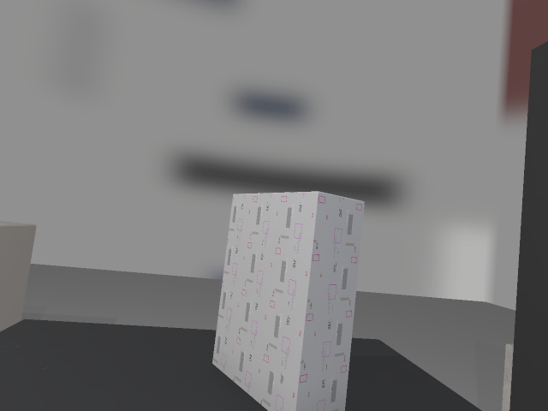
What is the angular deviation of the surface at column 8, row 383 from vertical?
90 degrees

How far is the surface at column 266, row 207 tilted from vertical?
0 degrees

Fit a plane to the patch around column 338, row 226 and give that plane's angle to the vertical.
0 degrees

